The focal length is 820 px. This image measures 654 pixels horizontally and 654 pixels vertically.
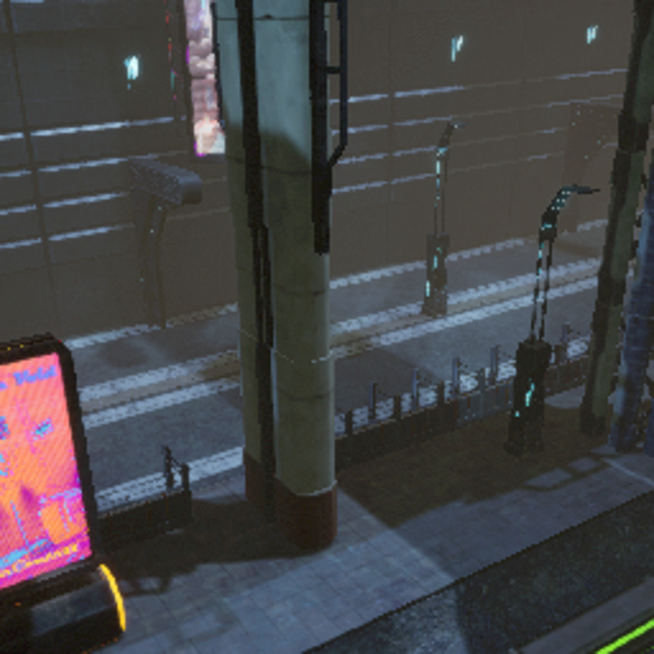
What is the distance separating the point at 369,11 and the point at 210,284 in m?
9.79

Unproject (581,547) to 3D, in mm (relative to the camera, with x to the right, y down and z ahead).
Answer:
(4610, 4070, 14901)

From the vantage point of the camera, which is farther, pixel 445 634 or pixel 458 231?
pixel 458 231

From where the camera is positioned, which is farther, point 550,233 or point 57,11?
point 57,11

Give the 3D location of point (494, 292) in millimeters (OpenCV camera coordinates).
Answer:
(5417, -1034, 27259)

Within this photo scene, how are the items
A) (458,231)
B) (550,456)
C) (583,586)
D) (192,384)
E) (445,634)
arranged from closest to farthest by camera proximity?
(445,634) < (583,586) < (550,456) < (192,384) < (458,231)

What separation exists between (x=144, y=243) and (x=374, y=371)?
791cm

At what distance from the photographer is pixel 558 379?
1988cm

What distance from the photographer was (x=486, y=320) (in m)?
24.8

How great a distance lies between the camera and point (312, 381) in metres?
13.0

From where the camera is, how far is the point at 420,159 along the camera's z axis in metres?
29.2

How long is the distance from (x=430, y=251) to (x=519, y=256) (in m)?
7.55

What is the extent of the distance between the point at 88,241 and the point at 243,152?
1190 cm

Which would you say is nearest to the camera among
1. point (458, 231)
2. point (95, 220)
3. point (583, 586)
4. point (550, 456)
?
point (583, 586)

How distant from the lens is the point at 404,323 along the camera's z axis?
970 inches

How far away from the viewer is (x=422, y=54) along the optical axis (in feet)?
92.7

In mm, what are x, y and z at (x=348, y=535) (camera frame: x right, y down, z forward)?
(376, 3821, 14657)

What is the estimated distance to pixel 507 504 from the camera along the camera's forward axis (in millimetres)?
15570

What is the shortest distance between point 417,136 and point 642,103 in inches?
549

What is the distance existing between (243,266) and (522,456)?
7.33 metres

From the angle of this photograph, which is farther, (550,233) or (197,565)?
(550,233)

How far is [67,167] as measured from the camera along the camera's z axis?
73.6 ft

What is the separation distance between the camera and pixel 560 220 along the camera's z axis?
33.9 m
